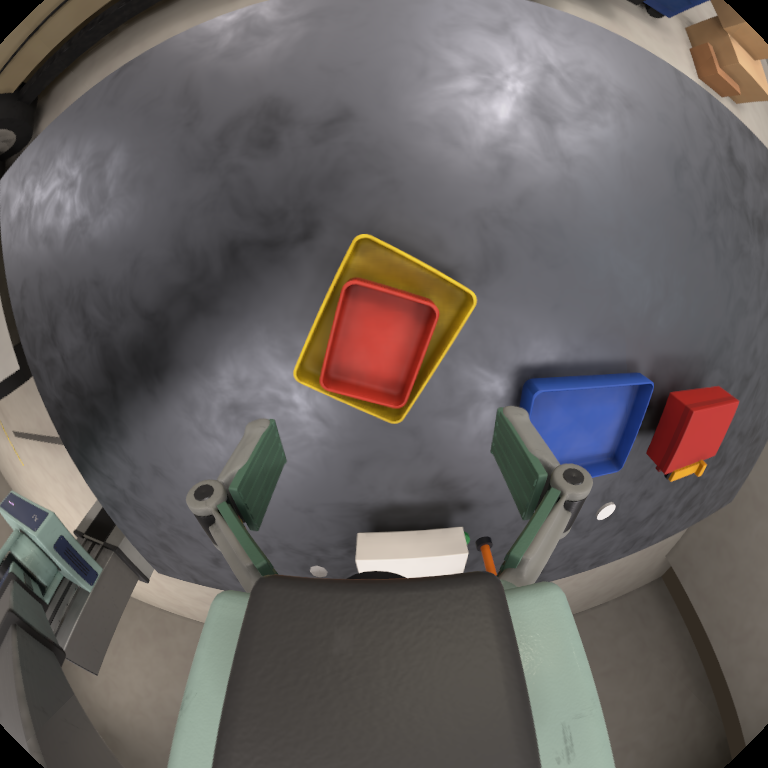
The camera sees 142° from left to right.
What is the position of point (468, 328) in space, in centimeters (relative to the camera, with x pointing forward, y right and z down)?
(27.4, 7.8, -5.1)

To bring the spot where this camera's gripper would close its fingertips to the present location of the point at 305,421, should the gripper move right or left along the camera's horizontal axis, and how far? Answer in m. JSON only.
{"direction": "left", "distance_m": 0.085}

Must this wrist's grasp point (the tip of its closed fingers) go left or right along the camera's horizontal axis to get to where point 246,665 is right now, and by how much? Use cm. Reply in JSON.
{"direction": "left", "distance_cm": 1.6}

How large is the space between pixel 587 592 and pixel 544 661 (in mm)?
4518

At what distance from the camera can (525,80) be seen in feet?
0.53

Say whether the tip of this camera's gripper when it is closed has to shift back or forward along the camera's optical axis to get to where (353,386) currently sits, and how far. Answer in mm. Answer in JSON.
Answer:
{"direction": "forward", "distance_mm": 151}

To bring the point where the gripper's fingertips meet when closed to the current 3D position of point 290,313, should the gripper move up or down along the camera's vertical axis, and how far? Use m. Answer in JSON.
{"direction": "up", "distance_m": 0.087}

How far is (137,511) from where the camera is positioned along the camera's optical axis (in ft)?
1.39

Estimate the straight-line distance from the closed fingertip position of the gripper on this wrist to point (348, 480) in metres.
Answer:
0.25

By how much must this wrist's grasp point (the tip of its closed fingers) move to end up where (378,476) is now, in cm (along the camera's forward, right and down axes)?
(22.2, -0.8, 8.7)

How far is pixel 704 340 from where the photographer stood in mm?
270

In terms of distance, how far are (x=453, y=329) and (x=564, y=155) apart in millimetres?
204

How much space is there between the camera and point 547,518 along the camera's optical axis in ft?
0.24

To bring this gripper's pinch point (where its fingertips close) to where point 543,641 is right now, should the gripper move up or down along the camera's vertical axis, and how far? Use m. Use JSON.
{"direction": "down", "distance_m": 0.020}

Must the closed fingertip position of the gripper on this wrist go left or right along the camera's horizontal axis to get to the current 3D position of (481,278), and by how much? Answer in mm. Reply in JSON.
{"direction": "right", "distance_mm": 85}

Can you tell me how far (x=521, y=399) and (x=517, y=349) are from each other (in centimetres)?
5.5

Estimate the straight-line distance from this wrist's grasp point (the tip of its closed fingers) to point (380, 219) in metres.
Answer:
0.19

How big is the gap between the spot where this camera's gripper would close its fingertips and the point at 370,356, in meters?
0.15

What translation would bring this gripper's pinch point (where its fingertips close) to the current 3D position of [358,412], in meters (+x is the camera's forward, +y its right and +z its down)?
(0.181, -0.027, 0.006)

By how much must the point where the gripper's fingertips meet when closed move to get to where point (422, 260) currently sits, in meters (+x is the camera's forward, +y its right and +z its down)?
(0.112, 0.031, -0.128)
